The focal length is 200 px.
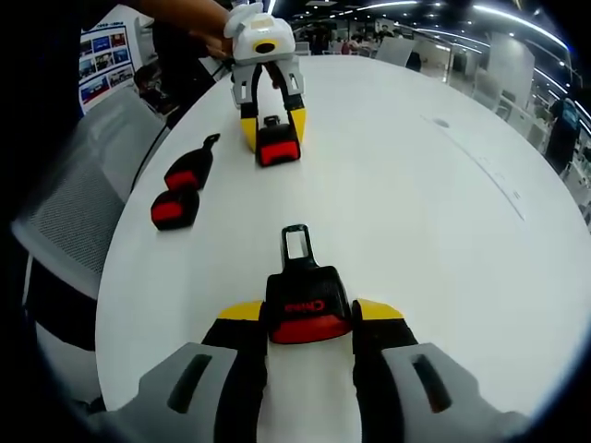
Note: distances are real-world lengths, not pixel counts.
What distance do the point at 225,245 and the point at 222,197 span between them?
66mm

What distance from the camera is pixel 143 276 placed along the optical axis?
0.467 ft

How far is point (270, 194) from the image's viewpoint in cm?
19.7

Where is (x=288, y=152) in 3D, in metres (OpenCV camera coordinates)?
(-0.015, -0.074, 0.215)

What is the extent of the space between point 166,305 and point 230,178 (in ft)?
0.52

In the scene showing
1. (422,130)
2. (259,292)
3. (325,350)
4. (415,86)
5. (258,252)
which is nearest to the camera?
(325,350)

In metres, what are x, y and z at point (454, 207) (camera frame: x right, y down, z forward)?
(0.166, -0.011, 0.165)

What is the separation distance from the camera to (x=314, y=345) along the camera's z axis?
0.347 feet

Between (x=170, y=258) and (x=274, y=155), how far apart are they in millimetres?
159

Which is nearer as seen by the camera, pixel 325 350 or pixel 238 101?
pixel 325 350

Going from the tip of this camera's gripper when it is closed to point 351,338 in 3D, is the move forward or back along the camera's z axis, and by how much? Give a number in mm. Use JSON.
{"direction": "back", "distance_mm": 19}

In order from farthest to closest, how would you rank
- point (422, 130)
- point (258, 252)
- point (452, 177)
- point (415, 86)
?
point (415, 86)
point (422, 130)
point (452, 177)
point (258, 252)

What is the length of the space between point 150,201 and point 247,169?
0.15 meters

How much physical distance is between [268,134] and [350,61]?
41.55 inches

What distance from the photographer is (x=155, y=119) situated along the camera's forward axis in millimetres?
351

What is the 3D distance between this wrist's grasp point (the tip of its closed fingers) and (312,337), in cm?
3.4

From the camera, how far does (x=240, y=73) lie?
201 millimetres

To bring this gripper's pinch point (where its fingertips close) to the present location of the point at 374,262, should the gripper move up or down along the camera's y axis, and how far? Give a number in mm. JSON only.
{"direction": "up", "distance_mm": 27}

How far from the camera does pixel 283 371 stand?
0.10 m

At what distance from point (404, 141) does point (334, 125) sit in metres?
0.11

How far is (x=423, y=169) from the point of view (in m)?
0.21

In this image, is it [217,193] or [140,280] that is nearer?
[140,280]

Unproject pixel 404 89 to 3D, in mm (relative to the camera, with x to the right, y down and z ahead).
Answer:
(323, -407, 457)

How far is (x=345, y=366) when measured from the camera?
0.309 feet

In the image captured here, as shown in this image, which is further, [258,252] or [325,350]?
[258,252]

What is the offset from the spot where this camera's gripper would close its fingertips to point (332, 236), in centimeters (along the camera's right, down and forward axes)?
(2.1, -4.6, 3.3)

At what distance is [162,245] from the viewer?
0.542 ft
